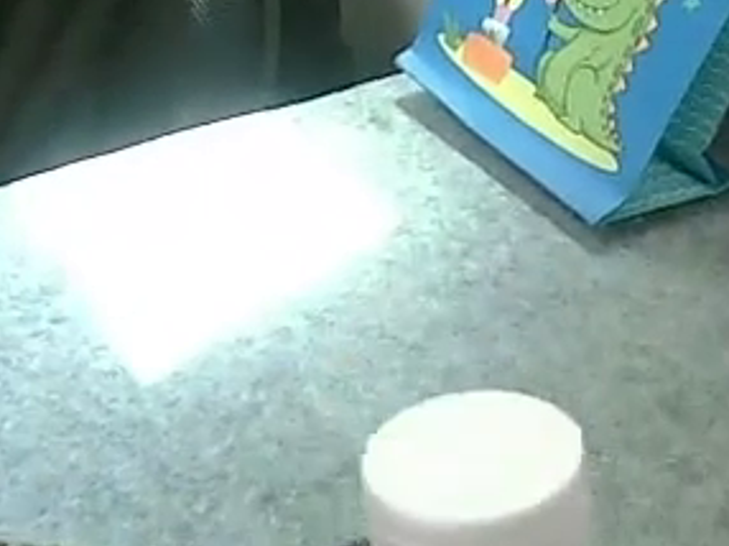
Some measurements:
Can you tell how far point (11,100) is from the camera? Use mm.
860
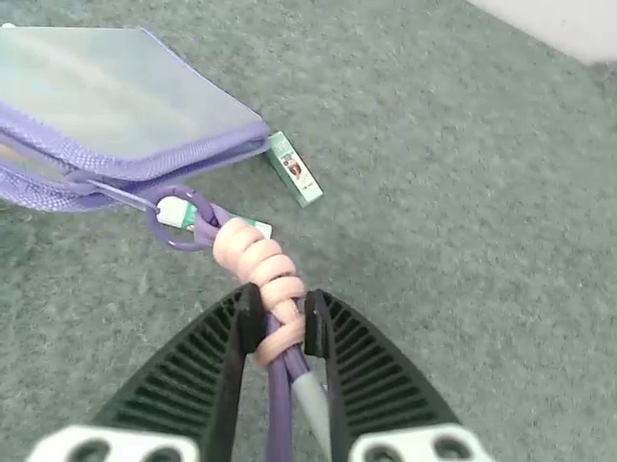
Can you tell how far the small green box at (294,169) is from the camera? Use mm.
328
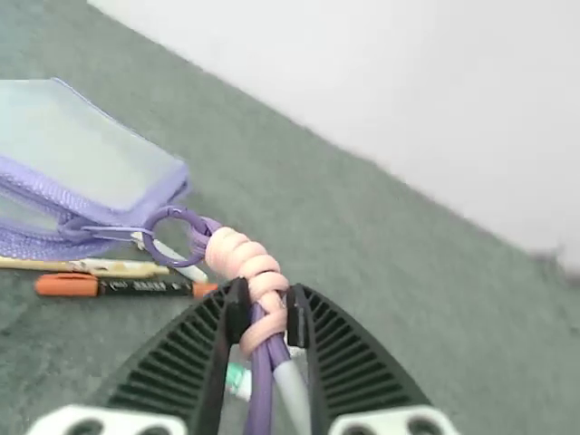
Can you tell how far the orange marker at (109,285) is from the camera? Use mm.
323
